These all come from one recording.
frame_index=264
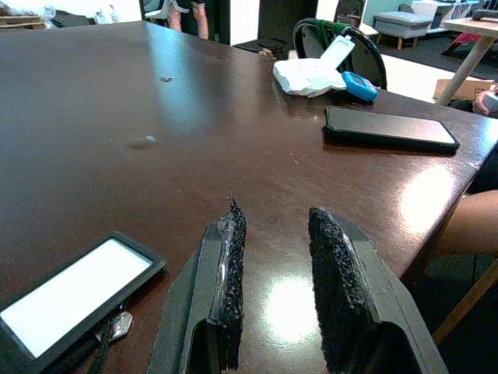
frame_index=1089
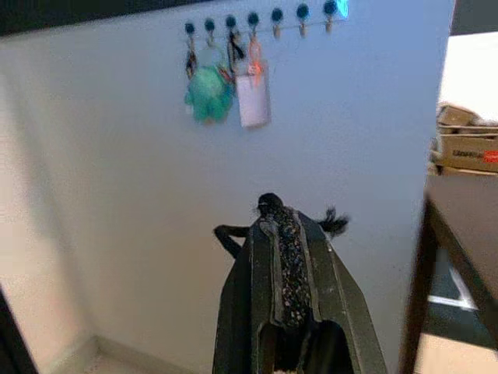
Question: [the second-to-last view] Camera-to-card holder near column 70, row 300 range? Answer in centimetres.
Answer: ~19.7 cm

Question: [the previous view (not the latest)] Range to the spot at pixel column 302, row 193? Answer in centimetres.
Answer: ~30.6 cm

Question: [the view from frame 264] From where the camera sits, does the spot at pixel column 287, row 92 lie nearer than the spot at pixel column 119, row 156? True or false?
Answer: false

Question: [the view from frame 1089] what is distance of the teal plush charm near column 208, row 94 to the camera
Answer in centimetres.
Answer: ~51.6 cm

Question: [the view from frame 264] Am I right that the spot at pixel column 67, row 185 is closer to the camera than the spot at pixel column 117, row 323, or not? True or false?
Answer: false

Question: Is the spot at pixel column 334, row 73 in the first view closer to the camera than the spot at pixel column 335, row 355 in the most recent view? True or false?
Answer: false

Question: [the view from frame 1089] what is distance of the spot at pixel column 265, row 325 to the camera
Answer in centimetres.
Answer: ~6.7 cm

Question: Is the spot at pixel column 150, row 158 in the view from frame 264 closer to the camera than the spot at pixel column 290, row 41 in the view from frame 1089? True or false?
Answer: true

